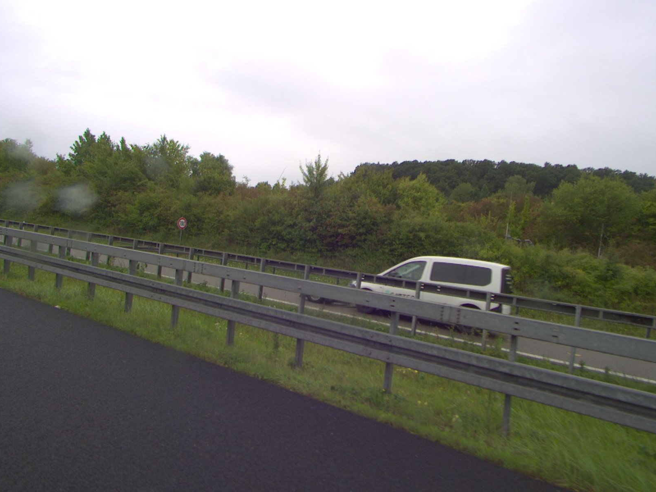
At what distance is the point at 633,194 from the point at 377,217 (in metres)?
34.3

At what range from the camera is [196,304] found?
609cm

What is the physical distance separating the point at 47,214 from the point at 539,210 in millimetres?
60745

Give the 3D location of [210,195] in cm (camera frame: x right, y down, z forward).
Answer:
(-1000, -410, 3418)

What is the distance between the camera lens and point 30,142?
6248cm

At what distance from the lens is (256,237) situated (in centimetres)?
2781

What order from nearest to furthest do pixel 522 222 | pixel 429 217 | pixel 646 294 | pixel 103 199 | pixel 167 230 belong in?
pixel 646 294, pixel 429 217, pixel 167 230, pixel 103 199, pixel 522 222

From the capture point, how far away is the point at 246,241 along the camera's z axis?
1135 inches

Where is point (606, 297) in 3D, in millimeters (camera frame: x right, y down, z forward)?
(11563, 2070, 17064)

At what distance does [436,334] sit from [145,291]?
5.30m

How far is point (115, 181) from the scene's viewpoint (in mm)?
39539

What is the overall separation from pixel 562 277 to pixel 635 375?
1224cm

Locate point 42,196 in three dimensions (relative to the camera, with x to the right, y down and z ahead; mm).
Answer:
(-30244, -5044, 42265)

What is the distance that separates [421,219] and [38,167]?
182 ft

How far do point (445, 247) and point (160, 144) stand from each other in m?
32.2

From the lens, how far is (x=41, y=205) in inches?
1664

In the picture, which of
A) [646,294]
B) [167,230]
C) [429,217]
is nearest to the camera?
[646,294]

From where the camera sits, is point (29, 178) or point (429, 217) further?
point (29, 178)

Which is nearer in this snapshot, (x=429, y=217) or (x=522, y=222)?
(x=429, y=217)

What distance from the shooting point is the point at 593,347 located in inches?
149

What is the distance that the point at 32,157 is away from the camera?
62.8 metres

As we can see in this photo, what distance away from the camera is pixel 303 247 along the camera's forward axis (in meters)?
26.1

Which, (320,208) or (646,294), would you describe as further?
(320,208)
